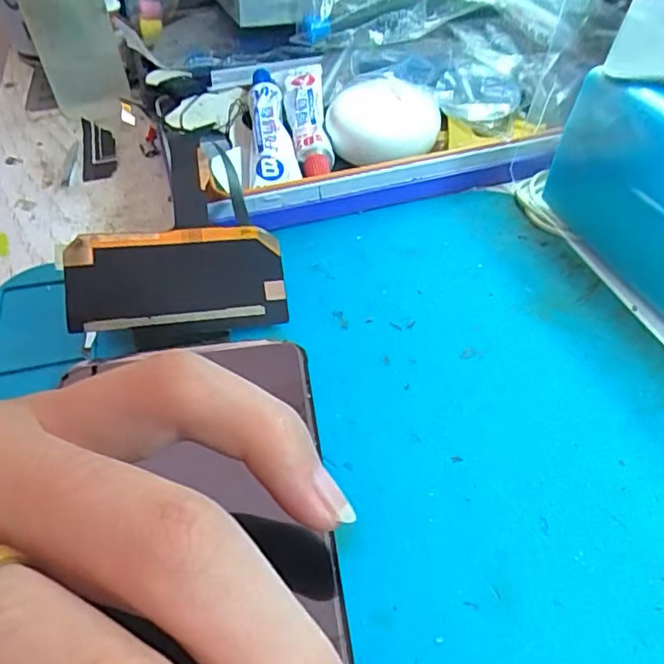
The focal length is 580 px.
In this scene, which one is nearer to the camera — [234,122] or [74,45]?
[234,122]

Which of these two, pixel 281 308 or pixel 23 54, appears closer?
pixel 281 308

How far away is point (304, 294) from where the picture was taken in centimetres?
19.1

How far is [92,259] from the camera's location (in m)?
0.174

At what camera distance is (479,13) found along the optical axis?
280 mm

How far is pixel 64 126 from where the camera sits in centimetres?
28.8

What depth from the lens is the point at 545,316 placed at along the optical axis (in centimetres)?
18.3

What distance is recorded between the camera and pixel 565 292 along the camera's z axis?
18.7 centimetres

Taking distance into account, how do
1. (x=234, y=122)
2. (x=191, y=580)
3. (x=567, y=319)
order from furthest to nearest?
(x=234, y=122)
(x=567, y=319)
(x=191, y=580)

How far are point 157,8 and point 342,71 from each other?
0.468 ft

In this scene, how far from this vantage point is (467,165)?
0.227m

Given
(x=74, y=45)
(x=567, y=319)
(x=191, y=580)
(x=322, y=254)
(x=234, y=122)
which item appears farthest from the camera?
(x=74, y=45)

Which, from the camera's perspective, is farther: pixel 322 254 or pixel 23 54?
pixel 23 54

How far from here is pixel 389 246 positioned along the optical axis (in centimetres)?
20.9

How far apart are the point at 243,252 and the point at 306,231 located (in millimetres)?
38

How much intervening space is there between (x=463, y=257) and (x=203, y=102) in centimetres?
13.9

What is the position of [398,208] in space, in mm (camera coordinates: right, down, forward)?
(26, -49, 226)

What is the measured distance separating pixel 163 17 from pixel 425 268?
0.247 m

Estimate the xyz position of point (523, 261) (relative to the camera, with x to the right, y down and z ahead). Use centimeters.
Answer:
(6.7, -2.5, 20.1)

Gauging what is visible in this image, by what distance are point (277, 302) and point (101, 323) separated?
0.172ft

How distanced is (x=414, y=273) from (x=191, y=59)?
0.522 feet

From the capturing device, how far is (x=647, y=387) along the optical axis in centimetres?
16.0

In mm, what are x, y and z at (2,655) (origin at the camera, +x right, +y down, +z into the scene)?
(-40, 40, 71)
